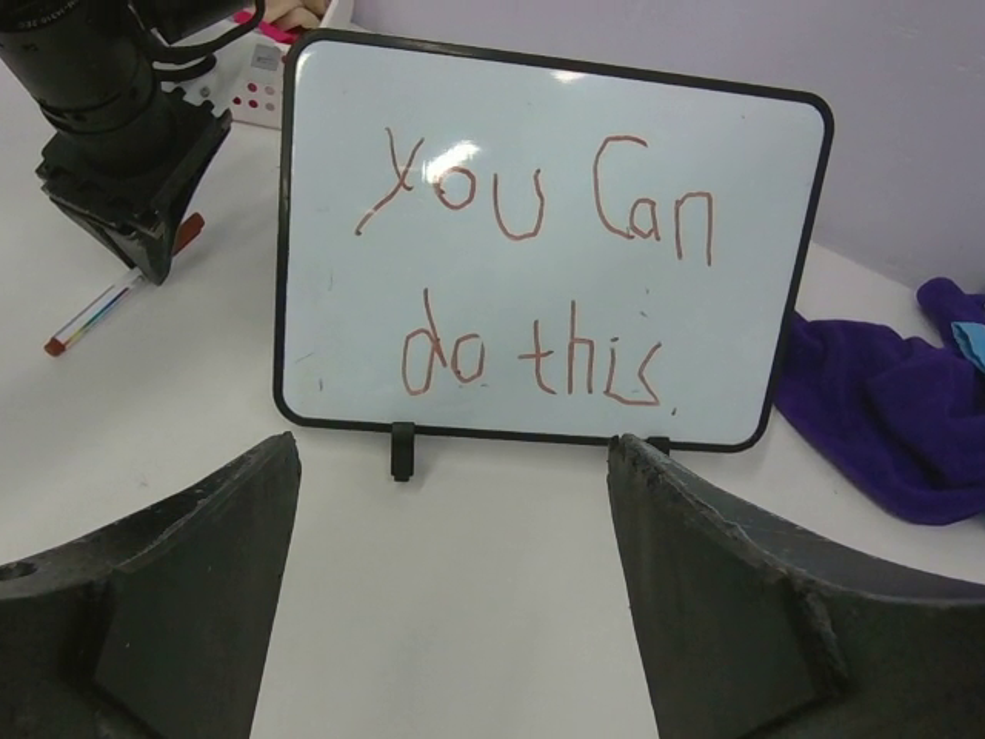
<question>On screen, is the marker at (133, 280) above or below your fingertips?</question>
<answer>In the image, the marker at (133, 280) is above the fingertips.</answer>
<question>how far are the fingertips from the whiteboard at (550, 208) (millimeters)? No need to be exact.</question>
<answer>I'd put it at 243 millimetres.</answer>
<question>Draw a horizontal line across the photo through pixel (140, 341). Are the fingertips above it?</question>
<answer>No.</answer>
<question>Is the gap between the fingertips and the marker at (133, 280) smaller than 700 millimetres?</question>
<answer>yes</answer>
